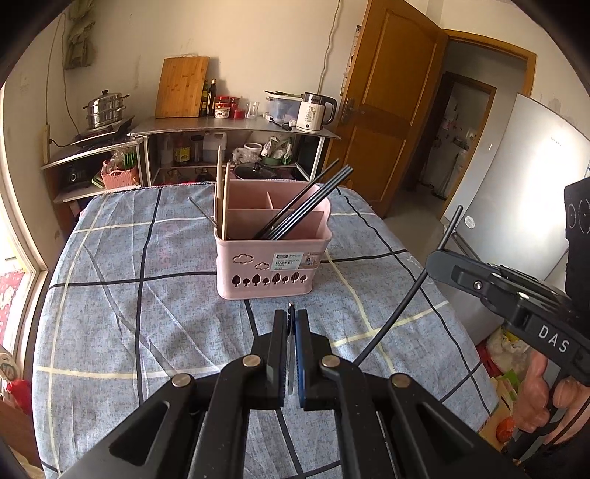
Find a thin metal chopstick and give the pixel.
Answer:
(291,357)

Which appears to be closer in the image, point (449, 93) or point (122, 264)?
point (122, 264)

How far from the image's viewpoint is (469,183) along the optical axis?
198.6 cm

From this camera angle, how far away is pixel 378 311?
1.142 feet

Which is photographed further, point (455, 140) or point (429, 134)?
point (455, 140)

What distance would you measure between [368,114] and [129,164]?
4.942 ft

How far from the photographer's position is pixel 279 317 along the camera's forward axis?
0.113 meters

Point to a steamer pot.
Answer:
(105,111)

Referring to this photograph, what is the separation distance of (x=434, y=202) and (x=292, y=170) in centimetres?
265.3

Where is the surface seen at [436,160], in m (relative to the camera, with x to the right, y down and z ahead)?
(2.249, -1.536, 2.790)

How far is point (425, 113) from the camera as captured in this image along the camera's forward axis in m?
1.299

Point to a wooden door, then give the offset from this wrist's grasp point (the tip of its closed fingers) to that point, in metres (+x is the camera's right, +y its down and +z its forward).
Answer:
(387, 111), offset (0.667, -1.065, 1.110)

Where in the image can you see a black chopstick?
[409, 299]

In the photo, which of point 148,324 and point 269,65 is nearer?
point 148,324

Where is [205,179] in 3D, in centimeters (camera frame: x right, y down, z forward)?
(-63.0, -56.3, 148.3)

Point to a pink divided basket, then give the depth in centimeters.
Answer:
[273, 258], 28.5 centimeters

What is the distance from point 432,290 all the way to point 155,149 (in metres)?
1.524

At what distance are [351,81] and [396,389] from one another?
1539 mm

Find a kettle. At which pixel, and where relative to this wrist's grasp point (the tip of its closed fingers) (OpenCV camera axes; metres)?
[313, 111], offset (0.119, -0.848, 0.930)

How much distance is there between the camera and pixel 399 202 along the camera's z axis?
2545mm

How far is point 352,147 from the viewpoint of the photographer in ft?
4.623

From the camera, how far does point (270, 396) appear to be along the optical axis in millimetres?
69

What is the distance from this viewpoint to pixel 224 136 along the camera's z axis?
1.289 m
